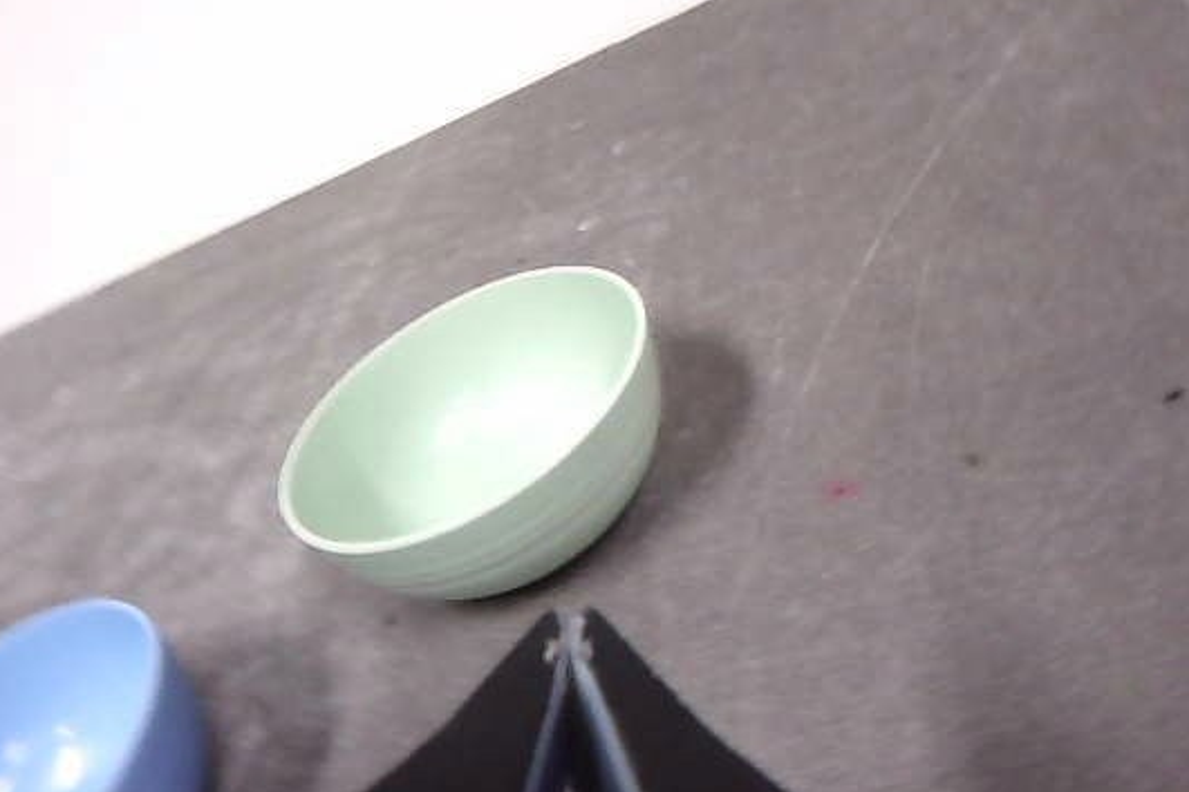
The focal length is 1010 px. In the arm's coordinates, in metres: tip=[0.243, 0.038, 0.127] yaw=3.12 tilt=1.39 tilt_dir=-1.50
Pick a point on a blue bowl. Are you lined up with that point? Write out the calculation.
Blue bowl: pixel (14, 788)
Where the gripper would land if lowered vertically: below the picture
Gap right in the picture ≈ -0.259 m
Gap up in the picture ≈ 0.131 m
Picture right, in the arm's axes = (cos(yaw), sin(yaw)) = (cos(3.12), sin(3.12)) = (-1.000, 0.022)
Picture up, in the arm's axes = (-sin(yaw), cos(yaw)) = (-0.022, -1.000)
Move = gap right × picture right + gap up × picture up = -0.259 × (-1.000, 0.022) + 0.131 × (-0.022, -1.000) = (0.256, -0.137) m
New position = tip + move = (0.243, 0.038) + (0.256, -0.137) = (0.499, -0.099) m
Distance to move = √(0.256² + (-0.137)²) = 0.290 m
Lined up (within 0.02 m)? 0.290 ≥ 0.02, so no
